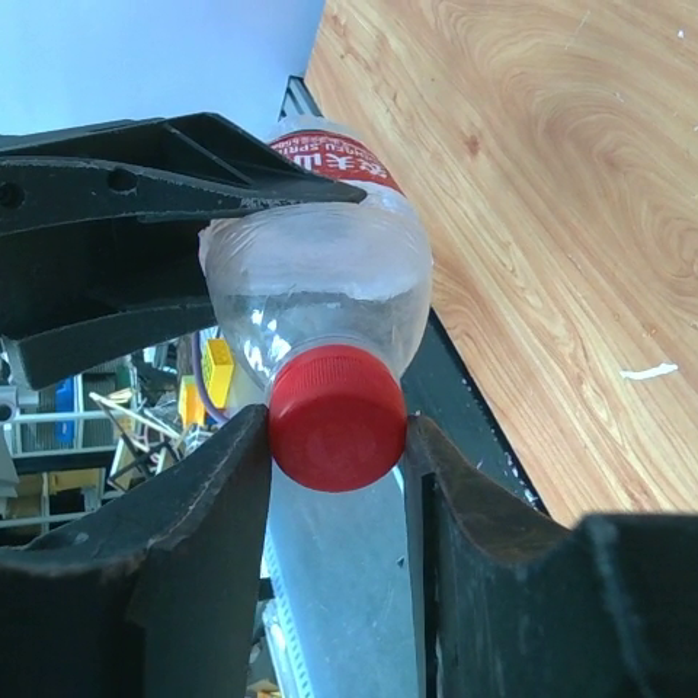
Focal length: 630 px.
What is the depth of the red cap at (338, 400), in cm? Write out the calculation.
Physical span ≈ 3.2 cm
Edges: (338, 345), (338, 490)
Span in the image = 490 − 345 = 145 px
Depth = focal length × physical span / span in the image = 630 × 3.2 / 145 = 13.9 cm
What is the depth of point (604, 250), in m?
0.33
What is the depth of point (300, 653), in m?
0.74
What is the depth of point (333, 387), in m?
0.13
